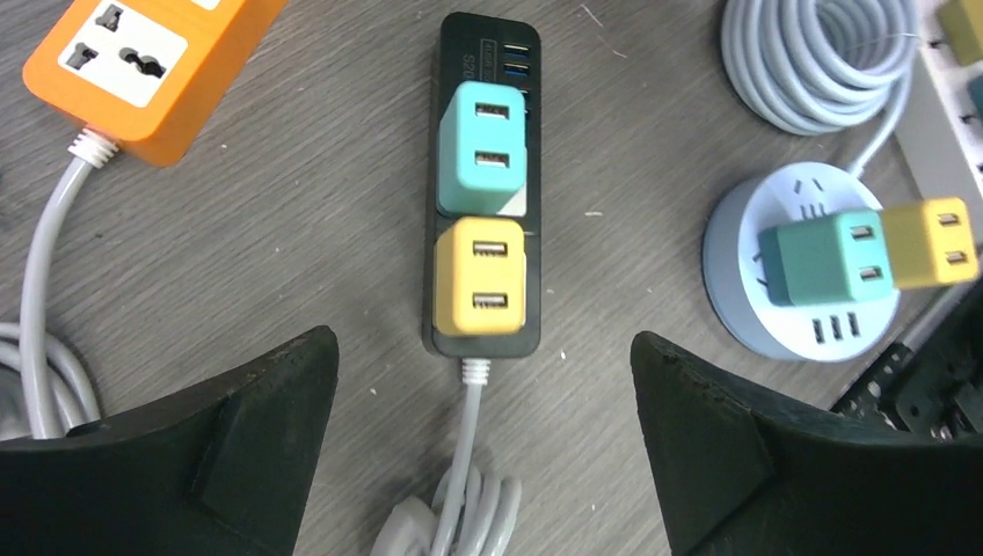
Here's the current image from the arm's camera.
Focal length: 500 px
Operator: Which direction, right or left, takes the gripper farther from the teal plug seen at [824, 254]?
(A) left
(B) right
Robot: A
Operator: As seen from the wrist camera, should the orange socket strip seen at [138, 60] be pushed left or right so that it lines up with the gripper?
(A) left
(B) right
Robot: B
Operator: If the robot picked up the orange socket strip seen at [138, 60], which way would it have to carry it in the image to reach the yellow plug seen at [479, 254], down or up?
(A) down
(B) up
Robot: A
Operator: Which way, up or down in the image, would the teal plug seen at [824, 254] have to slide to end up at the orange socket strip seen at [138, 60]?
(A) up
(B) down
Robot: A
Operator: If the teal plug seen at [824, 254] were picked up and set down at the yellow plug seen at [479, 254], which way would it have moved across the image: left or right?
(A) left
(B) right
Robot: A
